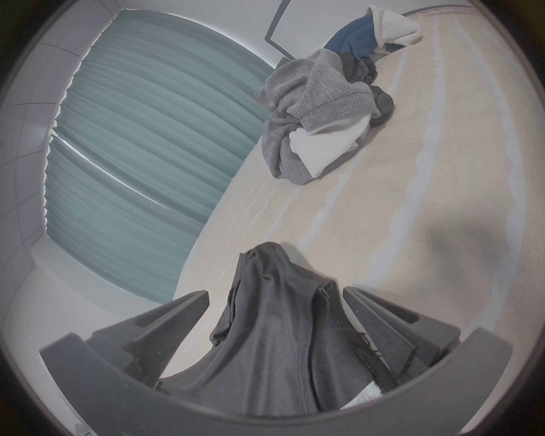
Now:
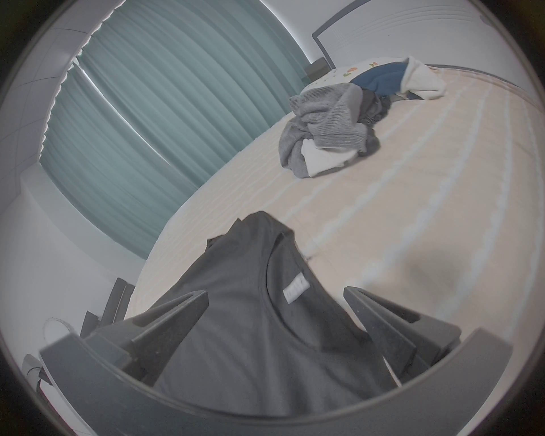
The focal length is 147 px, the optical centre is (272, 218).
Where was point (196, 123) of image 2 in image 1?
[184, 163]
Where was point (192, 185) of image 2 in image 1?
[198, 224]
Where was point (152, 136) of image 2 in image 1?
[146, 187]
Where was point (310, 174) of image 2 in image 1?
[313, 174]
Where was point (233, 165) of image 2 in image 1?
[229, 193]
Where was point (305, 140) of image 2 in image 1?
[291, 134]
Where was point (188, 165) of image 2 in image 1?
[188, 206]
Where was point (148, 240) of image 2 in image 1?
[170, 288]
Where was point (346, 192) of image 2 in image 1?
[382, 183]
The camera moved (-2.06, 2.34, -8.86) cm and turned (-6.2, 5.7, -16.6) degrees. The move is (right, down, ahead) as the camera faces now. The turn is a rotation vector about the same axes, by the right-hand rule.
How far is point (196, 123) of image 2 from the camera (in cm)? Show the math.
Same point in image 1: (184, 163)
Lens distortion: too large to triangulate
Estimated depth ≈ 111.6 cm
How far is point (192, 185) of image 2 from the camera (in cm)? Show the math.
Same point in image 1: (198, 224)
Lens distortion: too large to triangulate
Estimated depth ≈ 144.6 cm
